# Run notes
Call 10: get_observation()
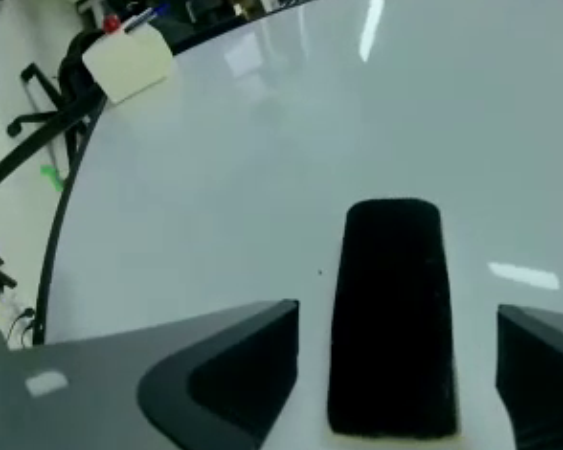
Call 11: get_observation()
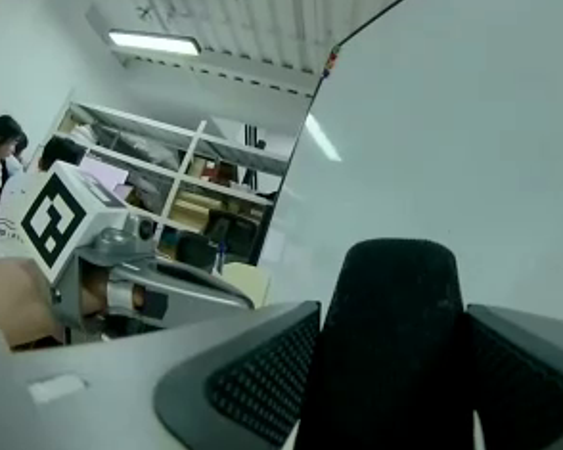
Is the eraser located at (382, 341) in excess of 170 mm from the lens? Nope.
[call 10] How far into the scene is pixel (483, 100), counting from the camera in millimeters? 197 mm.
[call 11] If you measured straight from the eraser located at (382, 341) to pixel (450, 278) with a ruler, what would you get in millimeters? 37 mm.
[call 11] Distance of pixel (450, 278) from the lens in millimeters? 103 mm.
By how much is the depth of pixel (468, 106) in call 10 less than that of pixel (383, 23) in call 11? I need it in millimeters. 415 mm.
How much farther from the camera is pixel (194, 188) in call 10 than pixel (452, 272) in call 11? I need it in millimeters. 167 mm.
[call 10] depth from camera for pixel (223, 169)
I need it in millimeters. 272 mm.
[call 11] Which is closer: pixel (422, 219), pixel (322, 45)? Pixel (422, 219).
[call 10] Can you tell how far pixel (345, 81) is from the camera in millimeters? 285 mm.
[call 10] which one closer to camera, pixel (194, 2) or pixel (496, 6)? Pixel (496, 6).
